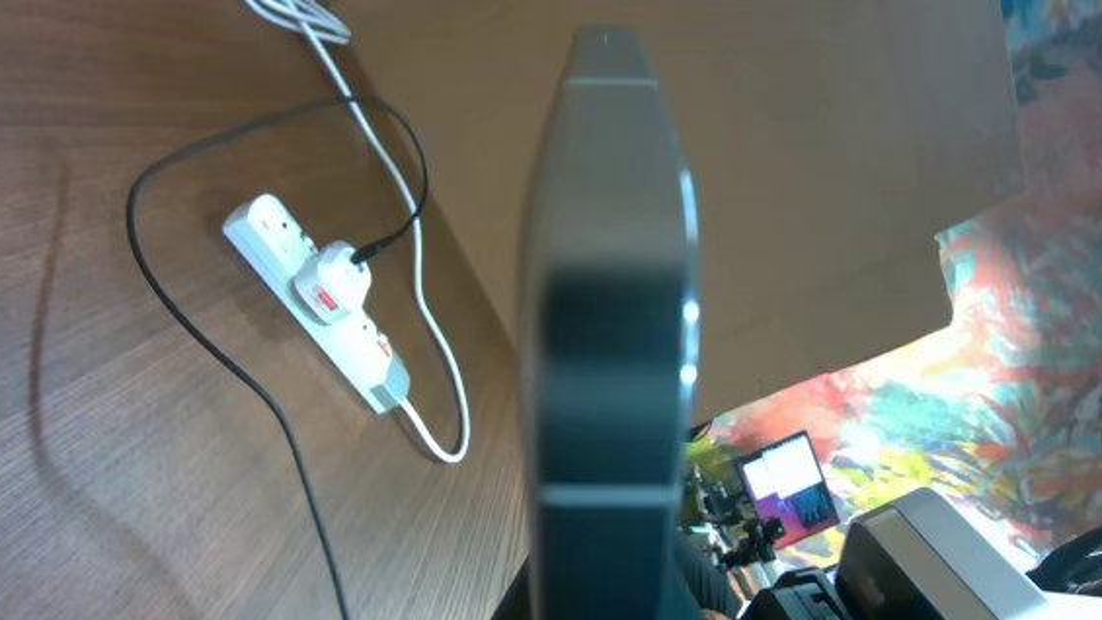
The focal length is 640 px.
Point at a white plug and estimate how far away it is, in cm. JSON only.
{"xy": [334, 279], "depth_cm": 48.3}
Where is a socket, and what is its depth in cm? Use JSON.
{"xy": [274, 244], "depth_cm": 47.5}
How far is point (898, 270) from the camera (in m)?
0.94
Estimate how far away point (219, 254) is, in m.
0.46
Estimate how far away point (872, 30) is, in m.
0.82
